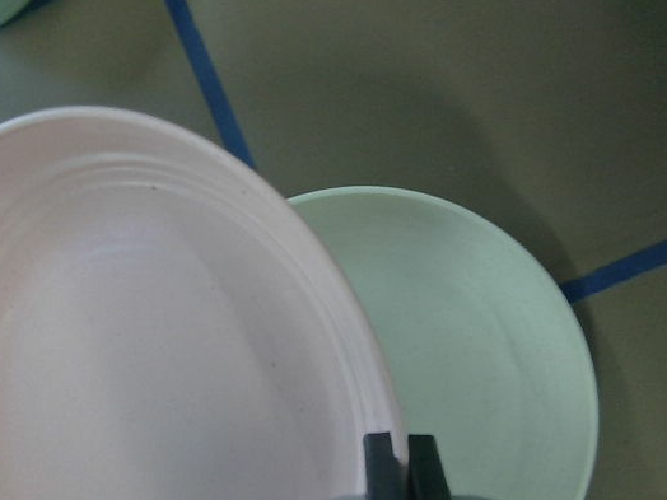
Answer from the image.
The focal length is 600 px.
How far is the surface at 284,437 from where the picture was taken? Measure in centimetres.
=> approximately 18.3cm
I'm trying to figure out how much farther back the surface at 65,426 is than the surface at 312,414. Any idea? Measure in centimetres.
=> approximately 2.8cm
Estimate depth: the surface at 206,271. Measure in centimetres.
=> approximately 18.4cm
